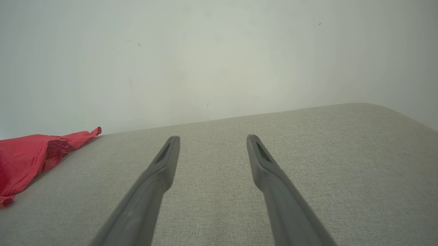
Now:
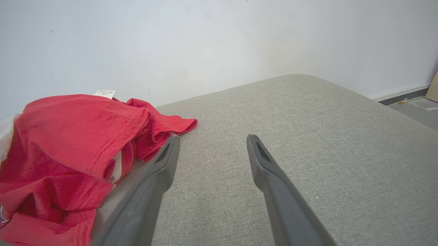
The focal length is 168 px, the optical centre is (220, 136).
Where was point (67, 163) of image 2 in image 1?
hidden
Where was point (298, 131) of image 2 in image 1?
[382, 172]
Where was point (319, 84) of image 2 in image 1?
[400, 119]
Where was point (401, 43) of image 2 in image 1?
out of view
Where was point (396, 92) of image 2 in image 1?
out of view
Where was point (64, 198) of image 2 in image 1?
hidden
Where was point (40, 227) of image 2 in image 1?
hidden
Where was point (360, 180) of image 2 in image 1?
out of view
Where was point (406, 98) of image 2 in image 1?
out of view
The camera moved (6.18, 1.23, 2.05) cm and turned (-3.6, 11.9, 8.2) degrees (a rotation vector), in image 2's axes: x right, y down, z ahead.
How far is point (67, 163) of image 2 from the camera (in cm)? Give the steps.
Match in image 1: hidden, so can't triangulate
Depth by eye ≈ 16.6 cm
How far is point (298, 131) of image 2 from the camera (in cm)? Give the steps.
Match in image 1: (382, 172)
Lens distortion: too large to triangulate
Depth by eye ≈ 24.5 cm
